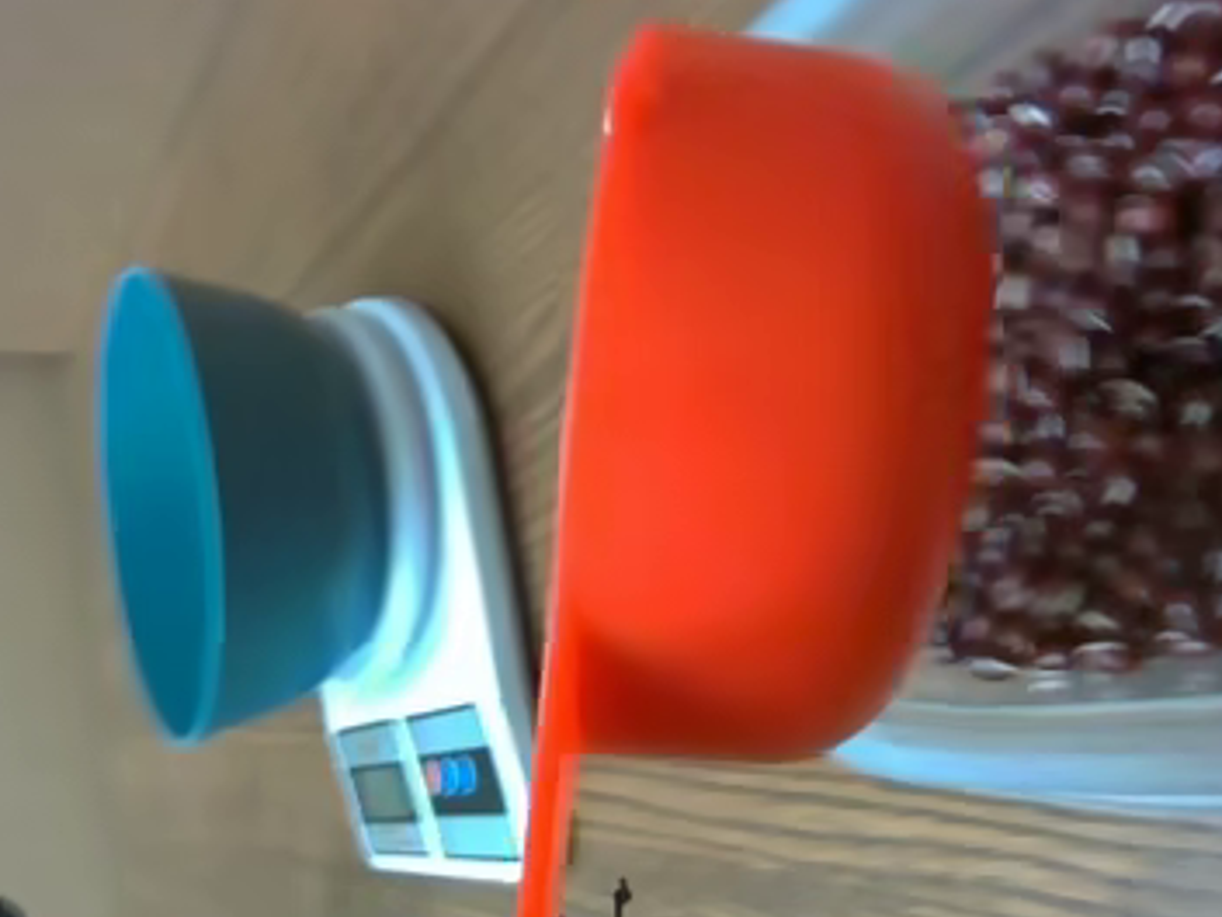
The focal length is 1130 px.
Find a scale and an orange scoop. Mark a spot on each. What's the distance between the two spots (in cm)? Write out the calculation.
Scale: at (425, 703), depth ≈ 40.7 cm
Orange scoop: at (786, 276), depth ≈ 8.5 cm
Difference across the image ≈ 8.9 cm
Depth difference = 40.7 - 8.5 = 32.2 cm
Total distance = √(difference across the image² + depth difference²) = √(8.9² + 32.2²) = 33.4 cm
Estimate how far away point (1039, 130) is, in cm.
16.3
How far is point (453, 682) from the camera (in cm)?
38.7
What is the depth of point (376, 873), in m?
0.521
